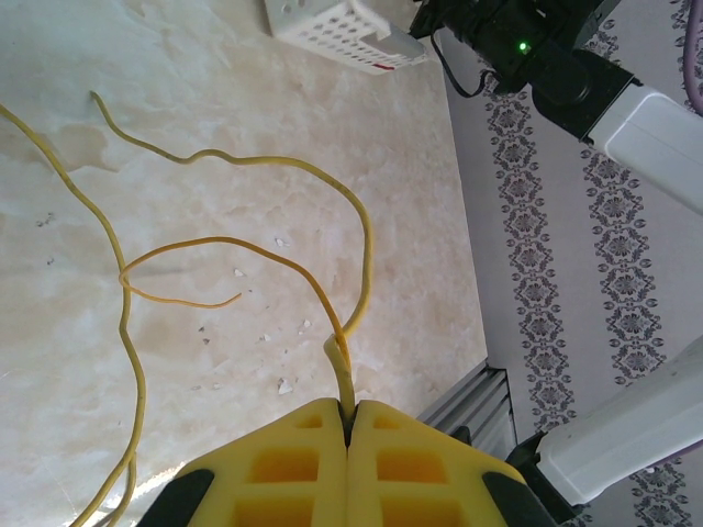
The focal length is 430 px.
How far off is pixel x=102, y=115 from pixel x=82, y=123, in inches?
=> approx. 0.5 inches
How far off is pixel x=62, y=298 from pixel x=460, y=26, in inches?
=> approx. 15.3 inches
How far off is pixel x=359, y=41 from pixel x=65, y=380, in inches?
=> approx. 13.5 inches
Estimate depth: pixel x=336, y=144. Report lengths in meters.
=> approx. 0.436 meters
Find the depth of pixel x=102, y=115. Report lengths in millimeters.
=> approx. 249 millimeters
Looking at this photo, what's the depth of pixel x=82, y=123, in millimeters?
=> approx. 240 millimeters
